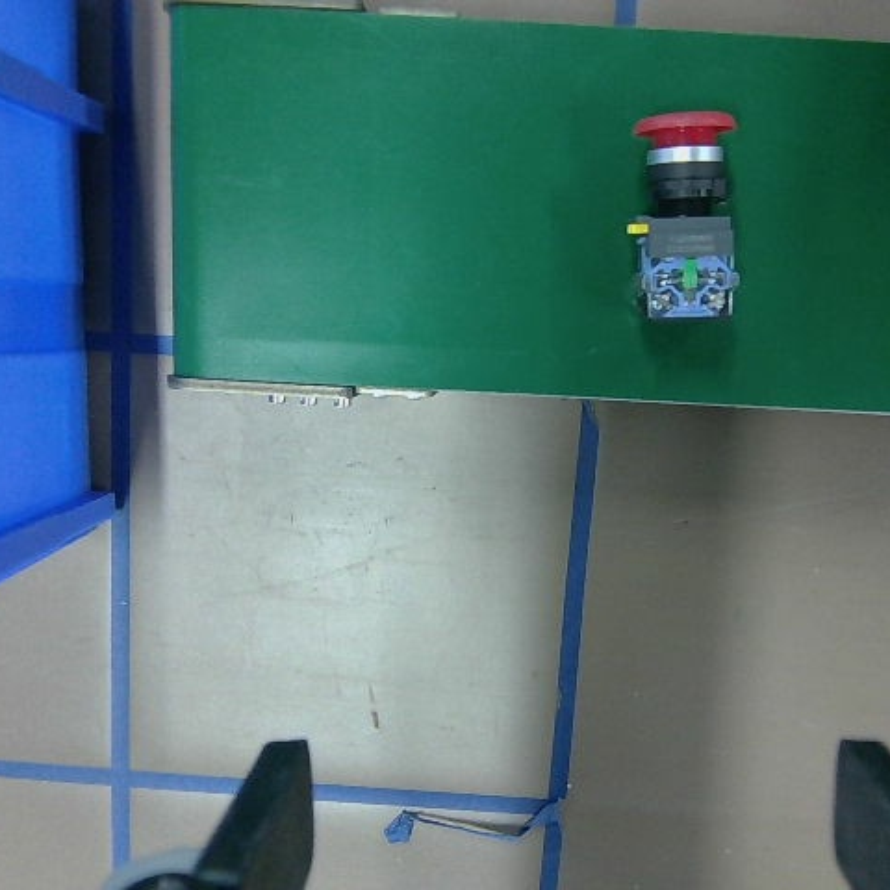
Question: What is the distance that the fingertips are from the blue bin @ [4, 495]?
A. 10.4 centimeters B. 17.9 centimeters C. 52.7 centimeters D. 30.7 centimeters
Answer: D

